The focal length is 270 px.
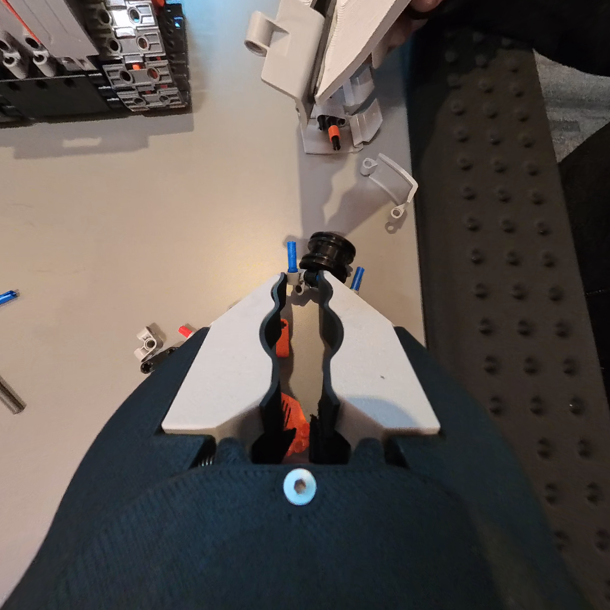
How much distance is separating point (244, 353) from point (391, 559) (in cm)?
5.8

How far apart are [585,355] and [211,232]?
0.791 ft

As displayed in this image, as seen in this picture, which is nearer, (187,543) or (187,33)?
(187,543)

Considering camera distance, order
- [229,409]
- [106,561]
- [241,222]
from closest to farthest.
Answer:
[106,561] < [229,409] < [241,222]

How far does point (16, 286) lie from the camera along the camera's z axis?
16.6 centimetres

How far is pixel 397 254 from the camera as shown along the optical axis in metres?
0.185

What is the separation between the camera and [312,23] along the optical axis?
0.085 m

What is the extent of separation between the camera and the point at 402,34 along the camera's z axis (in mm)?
148

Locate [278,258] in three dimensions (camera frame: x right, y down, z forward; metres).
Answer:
(-0.018, -0.032, 0.179)

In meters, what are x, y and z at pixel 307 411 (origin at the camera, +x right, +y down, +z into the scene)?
(0.001, 0.065, 0.162)

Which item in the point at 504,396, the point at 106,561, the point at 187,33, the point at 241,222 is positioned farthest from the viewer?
the point at 187,33

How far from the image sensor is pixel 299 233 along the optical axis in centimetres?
18.4

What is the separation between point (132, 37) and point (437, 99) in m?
0.196

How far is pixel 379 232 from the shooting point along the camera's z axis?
187 mm

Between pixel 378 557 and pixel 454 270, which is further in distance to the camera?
pixel 454 270

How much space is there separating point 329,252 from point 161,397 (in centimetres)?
10.1

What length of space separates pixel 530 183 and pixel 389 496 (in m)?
0.218

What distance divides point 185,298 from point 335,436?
127 millimetres

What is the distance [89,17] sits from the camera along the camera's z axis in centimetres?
14.4

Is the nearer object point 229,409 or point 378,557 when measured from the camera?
point 378,557

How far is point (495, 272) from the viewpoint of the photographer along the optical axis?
163mm

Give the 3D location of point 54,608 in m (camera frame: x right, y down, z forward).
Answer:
(-0.035, 0.042, 0.037)

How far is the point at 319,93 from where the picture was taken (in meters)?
0.096
